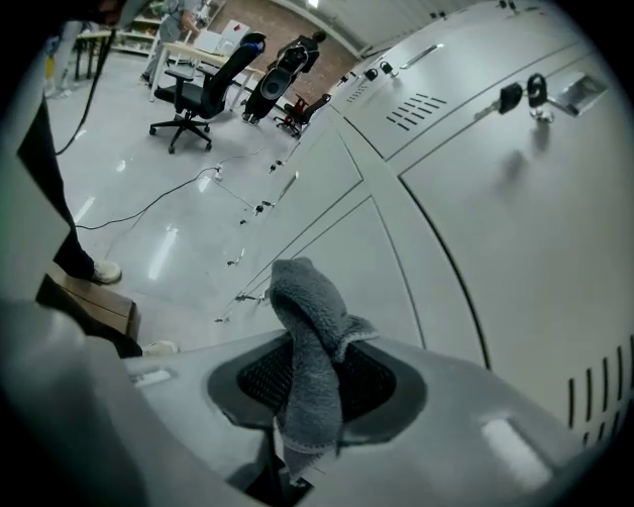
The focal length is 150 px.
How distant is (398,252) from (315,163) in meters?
0.278

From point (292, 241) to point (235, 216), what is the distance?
3.425 ft

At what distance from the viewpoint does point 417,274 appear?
0.078 meters

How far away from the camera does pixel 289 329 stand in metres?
0.093

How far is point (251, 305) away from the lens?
1.067ft

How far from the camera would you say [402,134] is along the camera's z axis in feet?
0.389

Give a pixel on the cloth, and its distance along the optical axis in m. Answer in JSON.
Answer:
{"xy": [307, 329], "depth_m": 0.087}

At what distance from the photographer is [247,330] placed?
300mm

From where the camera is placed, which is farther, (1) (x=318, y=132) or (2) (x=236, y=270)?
(2) (x=236, y=270)

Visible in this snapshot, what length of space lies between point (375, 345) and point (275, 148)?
8.264 feet

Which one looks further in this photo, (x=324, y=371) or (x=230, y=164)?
(x=230, y=164)

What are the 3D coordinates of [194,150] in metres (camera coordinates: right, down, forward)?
(-1.133, -0.946, 1.025)

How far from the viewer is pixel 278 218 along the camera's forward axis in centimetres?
35.6

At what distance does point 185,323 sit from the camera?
58.1 cm

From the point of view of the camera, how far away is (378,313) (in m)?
0.089

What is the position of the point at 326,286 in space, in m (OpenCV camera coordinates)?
(0.006, 0.021, 0.094)

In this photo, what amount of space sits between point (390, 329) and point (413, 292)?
26 millimetres

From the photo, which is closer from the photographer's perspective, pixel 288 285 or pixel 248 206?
pixel 288 285
